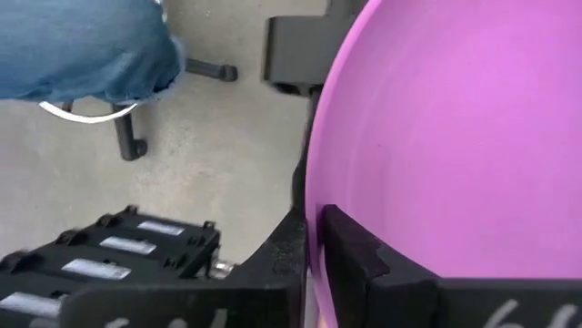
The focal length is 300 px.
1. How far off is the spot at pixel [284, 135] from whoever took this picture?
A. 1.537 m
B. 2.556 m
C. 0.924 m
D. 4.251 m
C
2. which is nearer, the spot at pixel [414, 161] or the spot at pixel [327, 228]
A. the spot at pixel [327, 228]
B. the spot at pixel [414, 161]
A
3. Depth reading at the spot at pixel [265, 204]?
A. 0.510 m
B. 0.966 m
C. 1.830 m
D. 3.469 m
B
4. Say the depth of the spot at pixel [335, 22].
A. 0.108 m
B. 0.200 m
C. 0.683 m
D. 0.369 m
A
